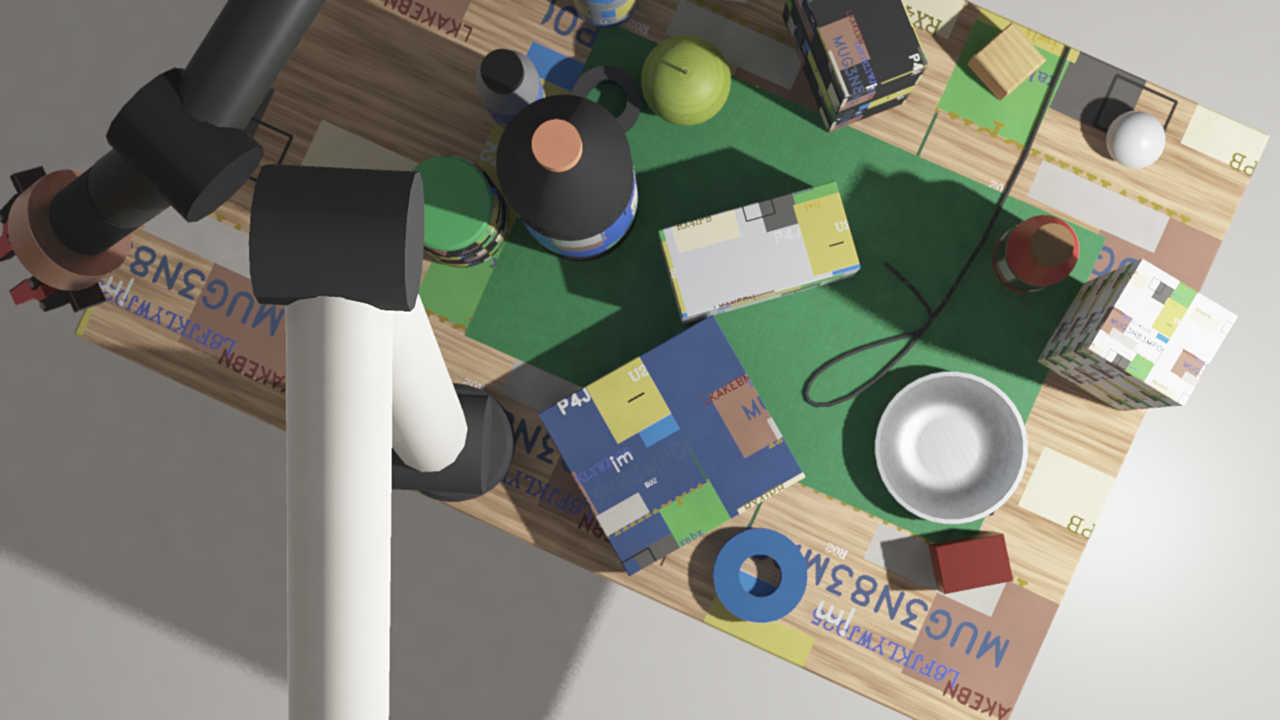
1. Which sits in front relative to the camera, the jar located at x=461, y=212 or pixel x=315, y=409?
pixel x=315, y=409
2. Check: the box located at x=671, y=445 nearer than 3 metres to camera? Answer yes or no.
yes
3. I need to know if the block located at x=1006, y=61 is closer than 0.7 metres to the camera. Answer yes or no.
no
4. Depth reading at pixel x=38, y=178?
1.28 metres
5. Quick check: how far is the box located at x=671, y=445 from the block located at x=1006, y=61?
0.38 metres
